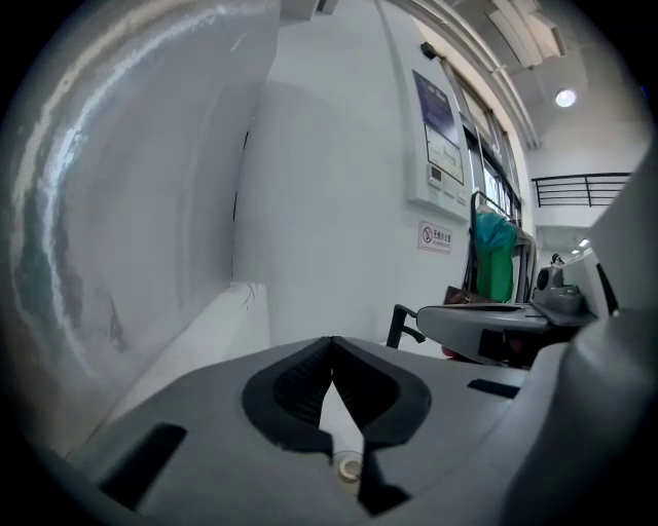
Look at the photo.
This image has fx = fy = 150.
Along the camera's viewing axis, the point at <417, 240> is 22 inches out.
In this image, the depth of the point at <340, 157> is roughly 17 inches.
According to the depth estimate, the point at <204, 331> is 5 inches from the camera.
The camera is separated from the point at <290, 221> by 16 inches.
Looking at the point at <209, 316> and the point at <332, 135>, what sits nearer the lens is the point at <209, 316>.
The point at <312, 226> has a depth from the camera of 16 inches.
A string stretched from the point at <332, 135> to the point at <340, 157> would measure 3 inches.
